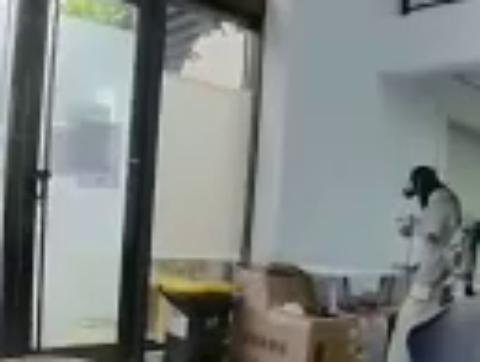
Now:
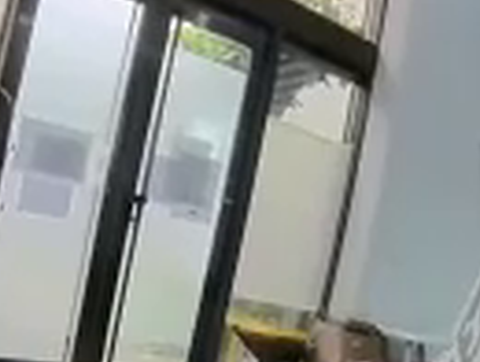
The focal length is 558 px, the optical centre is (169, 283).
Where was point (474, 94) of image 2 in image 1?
[367, 24]
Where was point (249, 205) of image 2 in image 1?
[155, 163]
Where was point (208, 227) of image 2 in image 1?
[118, 191]
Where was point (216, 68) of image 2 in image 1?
[103, 30]
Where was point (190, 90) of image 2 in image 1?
[79, 56]
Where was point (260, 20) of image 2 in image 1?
out of view
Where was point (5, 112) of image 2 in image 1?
out of view
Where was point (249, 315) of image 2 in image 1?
[172, 274]
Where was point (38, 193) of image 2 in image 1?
out of view
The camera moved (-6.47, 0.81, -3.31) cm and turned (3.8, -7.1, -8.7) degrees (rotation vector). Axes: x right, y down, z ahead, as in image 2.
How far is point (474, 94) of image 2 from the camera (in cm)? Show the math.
Match in image 1: (367, 24)
Lens distortion: too large to triangulate
Depth by eye: about 388.7 cm
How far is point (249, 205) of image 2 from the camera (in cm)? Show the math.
Match in image 1: (155, 163)
Lens distortion: small
Corrected for the turn = (155, 163) rotated by (-3.8, 7.1, 8.7) degrees = (239, 205)
Disparity in x = 239 - 249 = -10 px
Pixels from centre = 239 - 169 = 70 px
Depth = (focal length * move right - pixels from centre * move ahead) / disparity = (558 * (-6.47) - 70 * (-3.31)) / (-10) = (-3610.26 - (-231.7)) / (-10) = -3378.56 / (-10) = 337.9 cm
